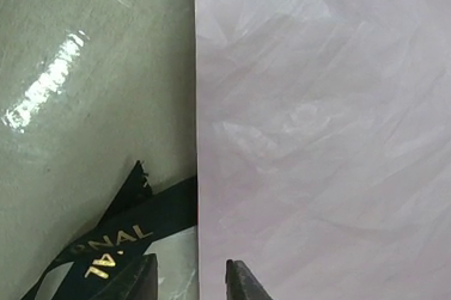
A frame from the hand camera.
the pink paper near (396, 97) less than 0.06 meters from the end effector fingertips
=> no
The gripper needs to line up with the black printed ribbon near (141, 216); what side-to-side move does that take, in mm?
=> left by 23 millimeters
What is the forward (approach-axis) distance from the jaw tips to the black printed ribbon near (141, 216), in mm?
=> 40 millimeters
